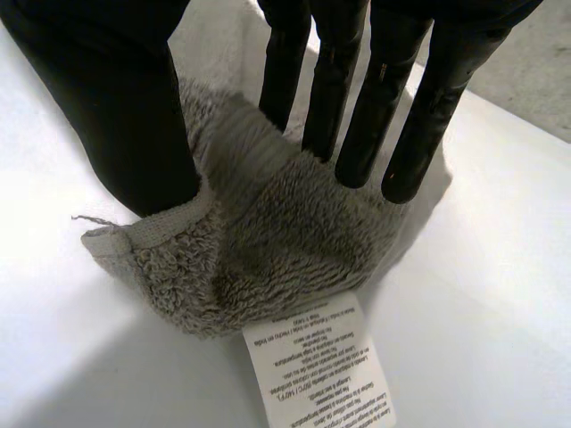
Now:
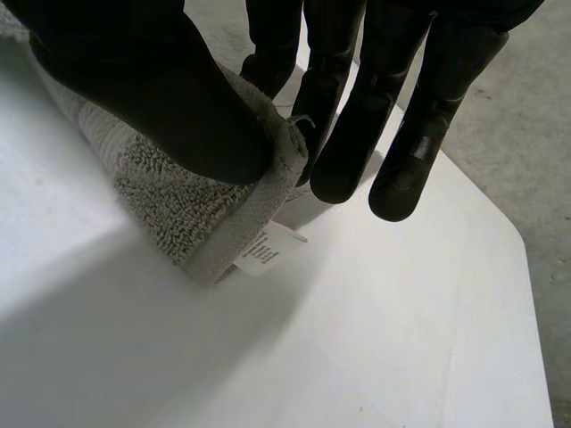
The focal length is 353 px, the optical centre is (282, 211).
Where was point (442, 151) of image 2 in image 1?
[529, 123]
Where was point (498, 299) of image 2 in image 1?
out of view
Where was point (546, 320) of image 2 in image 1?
out of view
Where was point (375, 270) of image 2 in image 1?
[544, 251]
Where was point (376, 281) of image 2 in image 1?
[552, 261]
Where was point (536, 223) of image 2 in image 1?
out of view
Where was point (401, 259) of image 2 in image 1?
[560, 235]
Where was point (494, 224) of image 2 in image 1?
out of view
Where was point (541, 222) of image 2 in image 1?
out of view
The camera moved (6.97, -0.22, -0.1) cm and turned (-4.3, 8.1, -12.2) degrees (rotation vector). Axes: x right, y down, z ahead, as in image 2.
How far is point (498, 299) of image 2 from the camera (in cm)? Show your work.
Same point in image 1: out of view, so can't triangulate
Depth by eye ~ 39.3 cm
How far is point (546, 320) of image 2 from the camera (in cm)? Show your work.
Same point in image 1: out of view, so can't triangulate
Depth by eye ~ 66.5 cm
